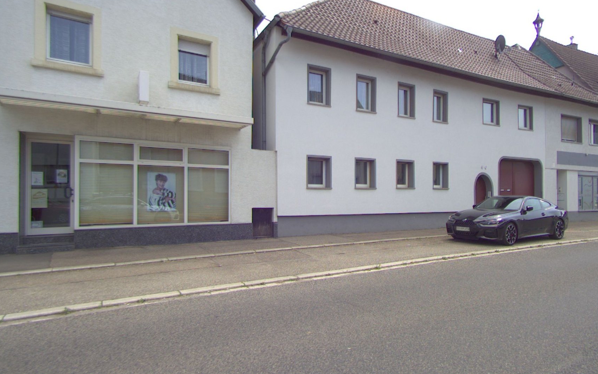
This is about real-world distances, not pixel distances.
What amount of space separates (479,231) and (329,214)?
450cm

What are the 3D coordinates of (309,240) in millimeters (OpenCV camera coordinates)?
(295, 1443, 9806)

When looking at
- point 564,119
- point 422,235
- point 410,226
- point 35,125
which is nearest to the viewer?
point 35,125

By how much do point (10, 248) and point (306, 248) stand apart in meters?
6.48

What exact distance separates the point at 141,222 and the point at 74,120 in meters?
2.71

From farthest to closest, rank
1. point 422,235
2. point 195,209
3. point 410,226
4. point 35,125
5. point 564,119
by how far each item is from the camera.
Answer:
point 564,119 > point 410,226 > point 422,235 > point 195,209 > point 35,125

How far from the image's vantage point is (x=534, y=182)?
17.0 m

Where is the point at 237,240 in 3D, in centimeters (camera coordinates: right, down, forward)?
(-166, 140, 947)

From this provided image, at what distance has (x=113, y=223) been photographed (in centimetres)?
843

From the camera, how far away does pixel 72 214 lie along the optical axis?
26.2 ft

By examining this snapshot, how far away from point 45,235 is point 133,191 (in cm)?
202

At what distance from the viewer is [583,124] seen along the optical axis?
18520mm

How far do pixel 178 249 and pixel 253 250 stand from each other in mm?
1737

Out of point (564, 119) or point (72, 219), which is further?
point (564, 119)

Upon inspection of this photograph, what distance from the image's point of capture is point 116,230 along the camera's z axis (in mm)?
8426

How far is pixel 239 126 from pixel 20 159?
16.8 ft

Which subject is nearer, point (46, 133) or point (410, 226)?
point (46, 133)

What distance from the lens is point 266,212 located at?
10.6m

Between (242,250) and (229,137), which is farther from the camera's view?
(229,137)

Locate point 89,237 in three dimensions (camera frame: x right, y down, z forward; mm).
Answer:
(-4879, 1142, 8133)

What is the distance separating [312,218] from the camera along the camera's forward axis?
1120cm

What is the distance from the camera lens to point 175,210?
30.5 feet

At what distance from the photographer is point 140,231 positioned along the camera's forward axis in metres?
8.65
